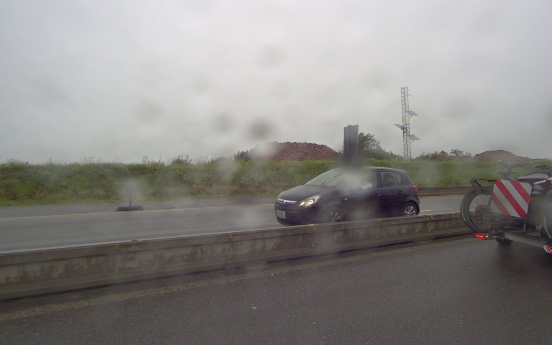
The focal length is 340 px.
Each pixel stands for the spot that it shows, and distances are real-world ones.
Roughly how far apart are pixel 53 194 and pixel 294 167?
49.3ft

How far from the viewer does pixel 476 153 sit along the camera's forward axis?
5.12m

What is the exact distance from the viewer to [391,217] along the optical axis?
21.8ft

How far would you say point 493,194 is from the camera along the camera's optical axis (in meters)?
4.91

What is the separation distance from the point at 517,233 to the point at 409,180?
1554 mm

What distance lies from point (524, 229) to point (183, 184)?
17.6m

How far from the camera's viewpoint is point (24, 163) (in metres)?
17.8

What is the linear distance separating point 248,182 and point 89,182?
8.92 meters

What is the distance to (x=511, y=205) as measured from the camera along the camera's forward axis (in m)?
4.74

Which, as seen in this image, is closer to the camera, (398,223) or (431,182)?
(431,182)

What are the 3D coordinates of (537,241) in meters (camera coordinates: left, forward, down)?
(-3.47, 4.56, 0.88)

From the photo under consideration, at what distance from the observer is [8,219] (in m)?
8.50

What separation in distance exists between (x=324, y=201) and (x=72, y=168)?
15827mm

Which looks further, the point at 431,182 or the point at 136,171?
the point at 136,171

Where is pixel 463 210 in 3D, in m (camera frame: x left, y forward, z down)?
(-2.78, 5.09, 0.54)

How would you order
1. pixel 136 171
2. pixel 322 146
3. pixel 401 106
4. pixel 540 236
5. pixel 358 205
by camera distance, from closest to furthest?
pixel 540 236 < pixel 358 205 < pixel 136 171 < pixel 322 146 < pixel 401 106

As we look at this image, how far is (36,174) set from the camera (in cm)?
1712

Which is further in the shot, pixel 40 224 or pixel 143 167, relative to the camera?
pixel 143 167

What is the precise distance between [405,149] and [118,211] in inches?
1684

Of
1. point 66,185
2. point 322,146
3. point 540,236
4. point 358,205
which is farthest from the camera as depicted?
point 322,146

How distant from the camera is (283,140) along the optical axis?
4009 cm

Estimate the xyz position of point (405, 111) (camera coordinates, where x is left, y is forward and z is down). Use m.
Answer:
(-17.77, 46.51, -8.04)

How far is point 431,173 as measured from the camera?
17.5 ft
